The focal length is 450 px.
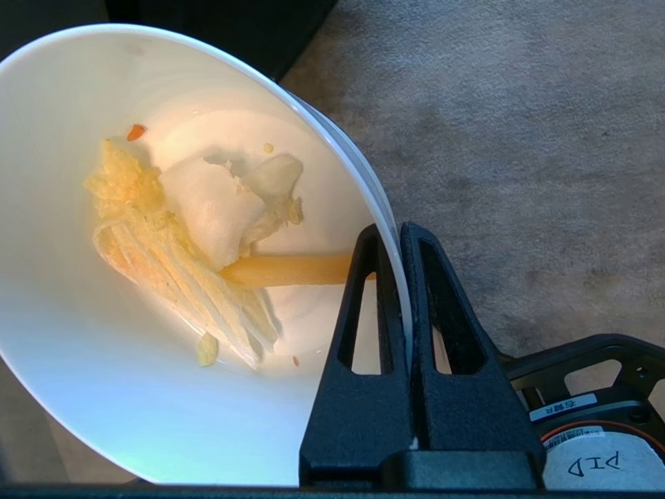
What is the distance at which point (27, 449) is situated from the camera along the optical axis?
4.004 ft

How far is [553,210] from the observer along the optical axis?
72.1 cm

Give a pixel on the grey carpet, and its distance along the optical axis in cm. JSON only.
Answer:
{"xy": [539, 138], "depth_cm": 68.9}

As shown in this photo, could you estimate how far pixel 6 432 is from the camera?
3.985ft

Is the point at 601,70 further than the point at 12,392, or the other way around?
the point at 12,392

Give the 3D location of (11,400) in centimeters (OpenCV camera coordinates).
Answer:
(-80.5, 37.9, 116.7)

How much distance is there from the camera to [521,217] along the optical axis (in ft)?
2.42

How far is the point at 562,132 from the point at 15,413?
1407 mm

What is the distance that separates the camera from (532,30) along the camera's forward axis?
0.65 meters

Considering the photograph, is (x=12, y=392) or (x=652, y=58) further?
(x=12, y=392)

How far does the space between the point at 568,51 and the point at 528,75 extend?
6.4cm

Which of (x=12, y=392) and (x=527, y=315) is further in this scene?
(x=12, y=392)

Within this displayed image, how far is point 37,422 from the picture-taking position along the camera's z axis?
1.17 m

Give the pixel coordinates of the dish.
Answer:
[54, 290]

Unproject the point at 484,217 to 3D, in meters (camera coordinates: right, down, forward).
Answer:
(0.263, -0.054, 0.754)

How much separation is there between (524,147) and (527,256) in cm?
18.7

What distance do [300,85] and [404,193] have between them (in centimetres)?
25.1

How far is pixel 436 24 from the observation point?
26.61 inches

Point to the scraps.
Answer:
[193,235]

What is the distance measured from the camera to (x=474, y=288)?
0.80m
